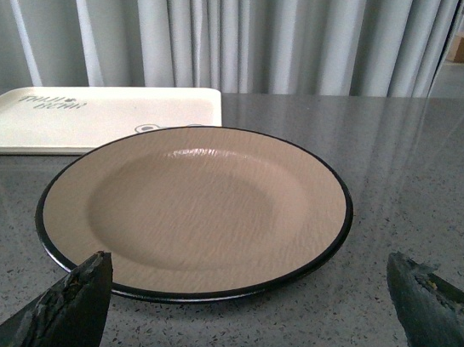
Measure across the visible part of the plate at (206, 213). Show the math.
True size: about 20.5 cm
Edge pixels: (36, 214), (352, 214)
Apparent size = 352 - 36 = 316 px
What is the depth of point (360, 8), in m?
0.566
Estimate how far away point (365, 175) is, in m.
0.371
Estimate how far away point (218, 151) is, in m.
0.334
